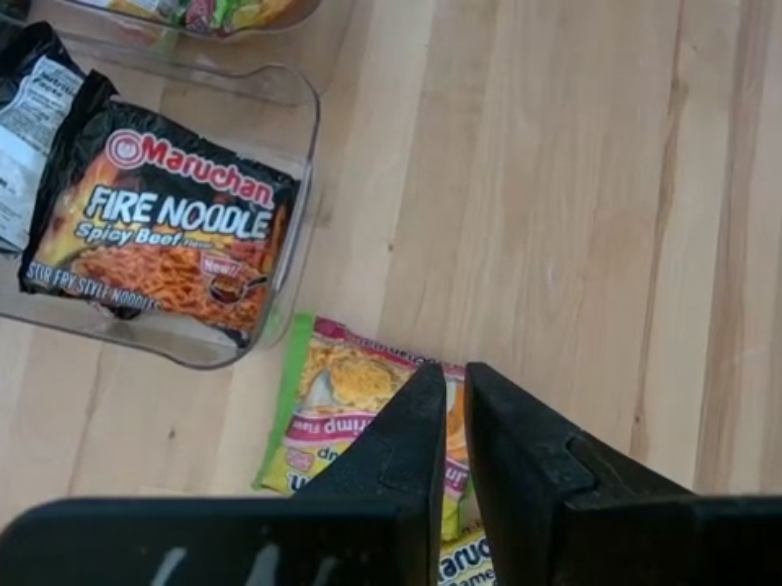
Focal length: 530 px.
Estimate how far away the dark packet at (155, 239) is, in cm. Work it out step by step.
Actual span ≈ 11.3 cm
Edge pixels: (137, 312), (185, 129)
Apparent span = √((185 - 137)² + (312 - 129)²) = 189 px
Depth = focal length × actual span / apparent span = 530 × 11.3 / 189 = 31.7 cm
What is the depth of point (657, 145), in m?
0.391
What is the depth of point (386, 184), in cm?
38.1
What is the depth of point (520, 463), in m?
0.068
